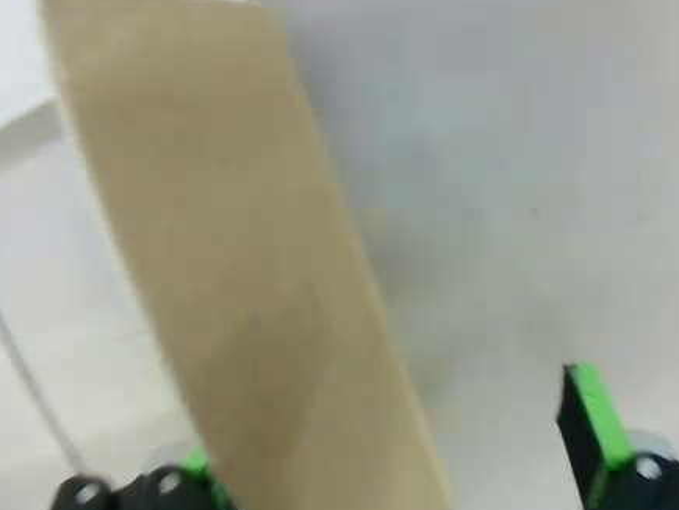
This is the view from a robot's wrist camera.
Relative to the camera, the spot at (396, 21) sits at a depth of 0.305m.
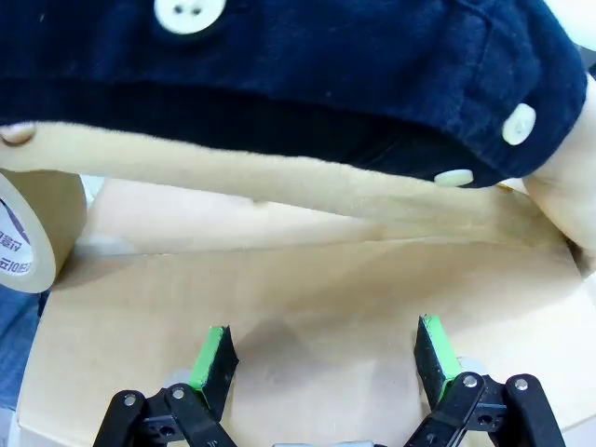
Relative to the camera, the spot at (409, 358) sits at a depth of 0.233m.
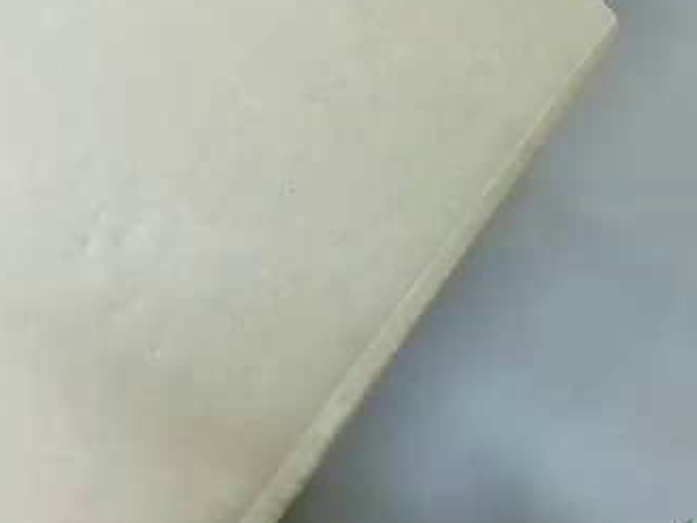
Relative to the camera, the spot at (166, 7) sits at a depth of 0.143m.
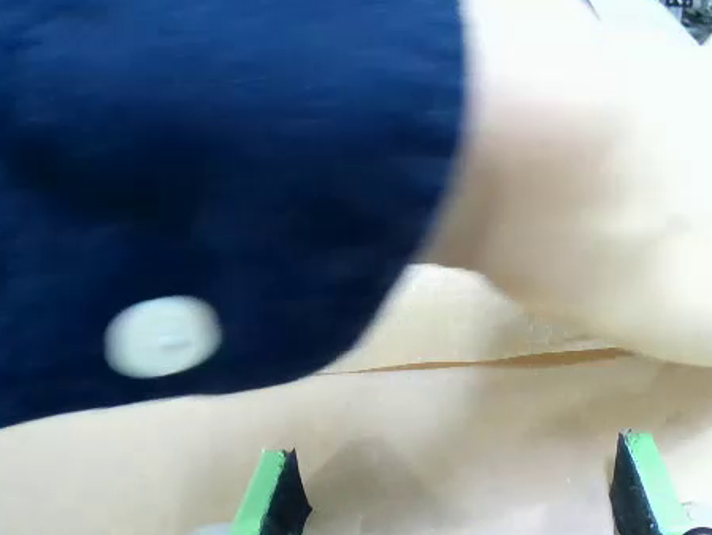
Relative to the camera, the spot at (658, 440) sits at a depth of 0.150m.
